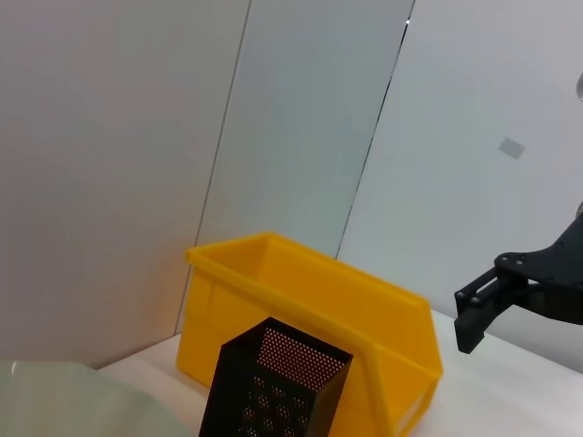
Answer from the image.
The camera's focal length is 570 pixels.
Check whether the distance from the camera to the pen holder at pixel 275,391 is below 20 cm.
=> no
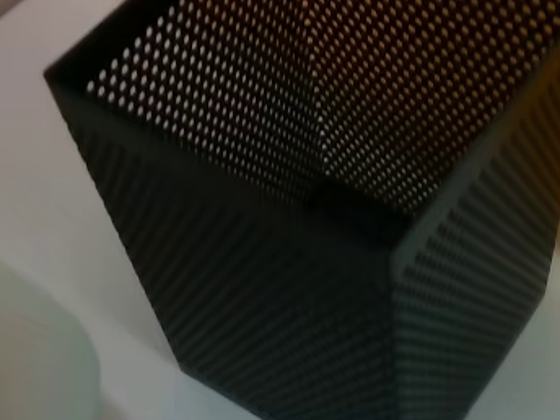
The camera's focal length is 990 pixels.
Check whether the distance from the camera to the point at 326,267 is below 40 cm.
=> yes
